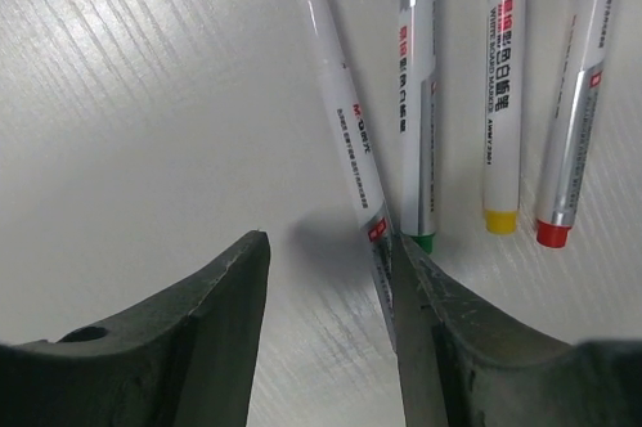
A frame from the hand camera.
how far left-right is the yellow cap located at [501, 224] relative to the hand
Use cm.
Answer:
It comes to 4.4 cm right.
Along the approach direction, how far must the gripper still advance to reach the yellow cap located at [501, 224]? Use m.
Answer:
Around 0.007 m forward.
